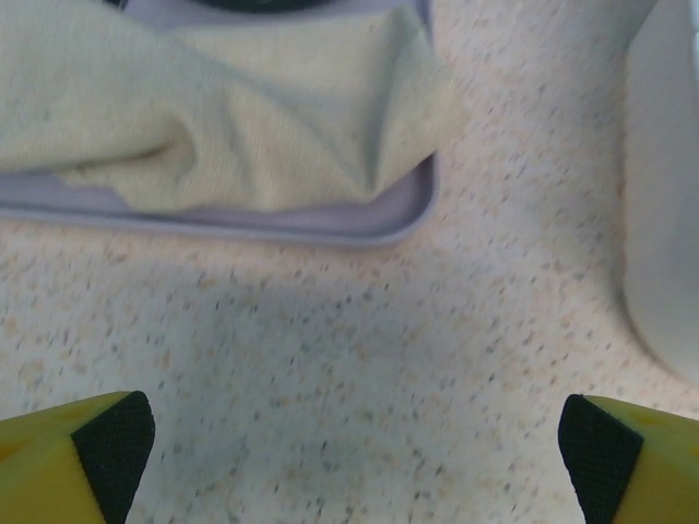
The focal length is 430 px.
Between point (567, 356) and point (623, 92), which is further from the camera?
point (623, 92)

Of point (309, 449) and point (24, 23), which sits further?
point (24, 23)

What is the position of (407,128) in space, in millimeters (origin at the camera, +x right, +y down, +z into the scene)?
(23, -53, 170)

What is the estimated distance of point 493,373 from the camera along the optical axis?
16.4 centimetres

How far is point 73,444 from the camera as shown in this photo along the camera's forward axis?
0.225 ft

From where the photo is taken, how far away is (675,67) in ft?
0.57

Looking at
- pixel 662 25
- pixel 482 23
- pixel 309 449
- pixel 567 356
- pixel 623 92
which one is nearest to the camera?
pixel 309 449

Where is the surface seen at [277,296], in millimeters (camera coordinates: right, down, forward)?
(-29, 14, 174)

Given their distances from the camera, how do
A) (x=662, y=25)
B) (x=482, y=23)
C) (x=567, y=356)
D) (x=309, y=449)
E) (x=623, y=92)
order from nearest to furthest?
1. (x=309, y=449)
2. (x=567, y=356)
3. (x=662, y=25)
4. (x=623, y=92)
5. (x=482, y=23)

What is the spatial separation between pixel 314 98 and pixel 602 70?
18.0 cm

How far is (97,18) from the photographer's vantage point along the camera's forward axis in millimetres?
177

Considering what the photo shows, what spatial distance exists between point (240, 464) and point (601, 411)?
0.377 feet

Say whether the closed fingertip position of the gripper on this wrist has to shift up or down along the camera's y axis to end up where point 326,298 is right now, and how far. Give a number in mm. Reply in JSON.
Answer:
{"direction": "up", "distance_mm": 19}

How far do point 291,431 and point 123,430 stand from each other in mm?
77

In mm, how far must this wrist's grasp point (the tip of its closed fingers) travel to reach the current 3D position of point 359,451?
65

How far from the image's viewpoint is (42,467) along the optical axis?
62mm

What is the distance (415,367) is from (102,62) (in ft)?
0.57

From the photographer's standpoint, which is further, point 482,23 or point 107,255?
point 482,23

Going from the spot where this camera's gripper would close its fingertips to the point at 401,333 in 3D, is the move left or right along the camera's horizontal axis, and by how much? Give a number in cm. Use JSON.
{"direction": "right", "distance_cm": 1.9}

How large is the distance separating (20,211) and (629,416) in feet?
0.72

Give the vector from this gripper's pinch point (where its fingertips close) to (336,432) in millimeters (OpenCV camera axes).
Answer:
(-6, 27, 58)

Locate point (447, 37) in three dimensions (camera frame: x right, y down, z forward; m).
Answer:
(0.059, -0.135, 0.255)

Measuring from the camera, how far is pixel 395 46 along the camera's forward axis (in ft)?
0.65

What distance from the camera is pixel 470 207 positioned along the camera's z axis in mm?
199

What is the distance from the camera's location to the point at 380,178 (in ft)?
0.57

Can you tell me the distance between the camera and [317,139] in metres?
0.17

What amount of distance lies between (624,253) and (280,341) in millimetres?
156
